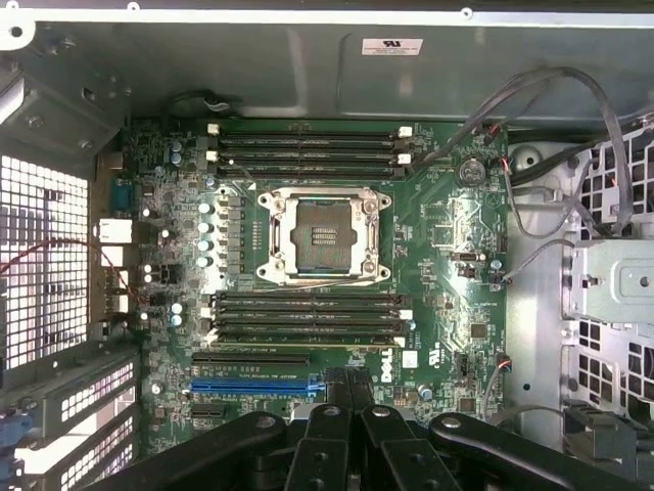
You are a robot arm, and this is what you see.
1. Could you tell me how far apart pixel (351, 218) and pixel (596, 242) really are?
A. 16 cm B. 9 cm
A
2. distance camera pixel (596, 242)
A. 12 cm B. 3 cm C. 24 cm D. 6 cm
C
3. How far is pixel (430, 219) away from pixel (215, 450)?
A. 52 cm B. 26 cm
B
